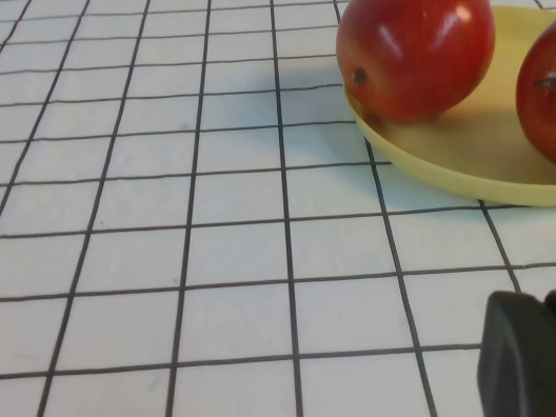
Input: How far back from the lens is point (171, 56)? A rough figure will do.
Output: Somewhere near 0.44 m.
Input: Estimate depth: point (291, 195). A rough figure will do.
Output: 0.32 m from the camera.
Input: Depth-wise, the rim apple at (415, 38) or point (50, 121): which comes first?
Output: The rim apple at (415, 38) is the nearer one.
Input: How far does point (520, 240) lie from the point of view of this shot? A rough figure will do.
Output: It's about 0.29 m away.
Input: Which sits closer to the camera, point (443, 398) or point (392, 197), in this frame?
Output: Point (443, 398), by the look of it.
